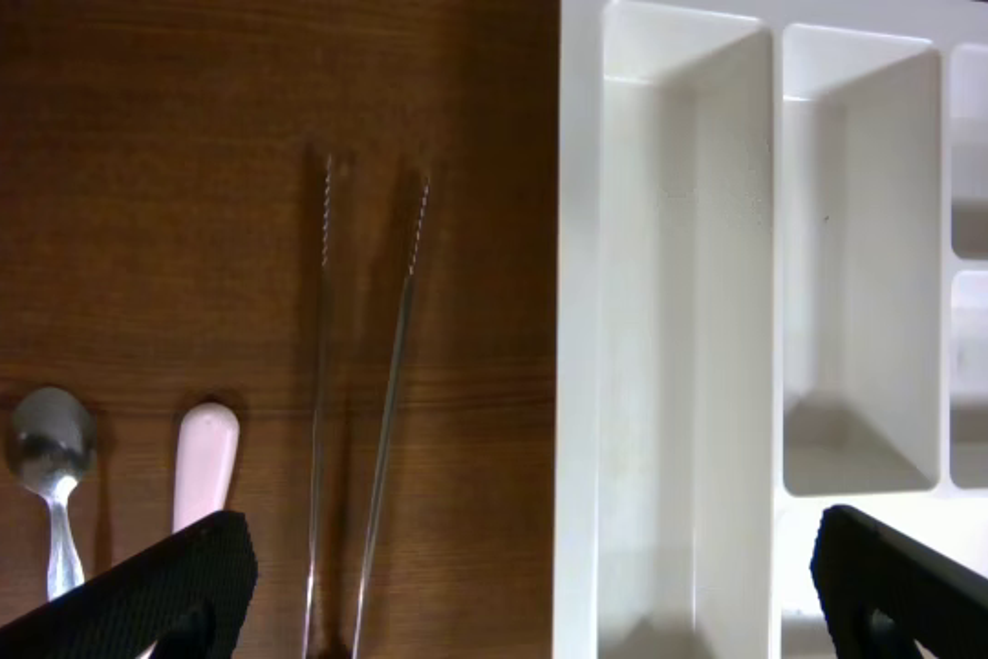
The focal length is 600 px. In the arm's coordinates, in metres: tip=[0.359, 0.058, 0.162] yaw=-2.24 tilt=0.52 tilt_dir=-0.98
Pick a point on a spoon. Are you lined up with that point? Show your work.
Spoon: pixel (50, 438)
Where the gripper would land: (467, 422)
Error right in the picture ≈ -0.164 m
Error up in the picture ≈ -0.004 m
Picture right, in the arm's axes = (cos(yaw), sin(yaw)) = (cos(-2.24), sin(-2.24)) = (-0.620, -0.784)
Picture up, in the arm's axes = (-sin(yaw), cos(yaw)) = (0.784, -0.620)
Move = error right × picture right + error up × picture up = -0.164 × (-0.620, -0.784) + (-0.004) × (0.784, -0.620) = (0.099, 0.131) m
Target = tip + move = (0.359, 0.058) + (0.099, 0.131) = (0.458, 0.189) m
Length of the move = √(0.099² + 0.131²) = 0.164 m
Lined up (within 0.02 m)? 0.164 ≥ 0.02, so no
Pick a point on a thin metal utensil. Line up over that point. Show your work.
Thin metal utensil: pixel (408, 284)
Where the gripper would land: (467, 422)
Error right in the picture ≈ -0.026 m
Error up in the picture ≈ 0.061 m
Picture right, in the arm's axes = (cos(yaw), sin(yaw)) = (cos(-2.24), sin(-2.24)) = (-0.620, -0.784)
Picture up, in the arm's axes = (-sin(yaw), cos(yaw)) = (0.784, -0.620)
Move = error right × picture right + error up × picture up = -0.026 × (-0.620, -0.784) + 0.061 × (0.784, -0.620) = (0.064, -0.017) m
Target = tip + move = (0.359, 0.058) + (0.064, -0.017) = (0.423, 0.041) m
Length of the move = √(0.064² + (-0.017)²) = 0.066 m
Lined up already (within 0.02 m)? 0.066 ≥ 0.02, so no
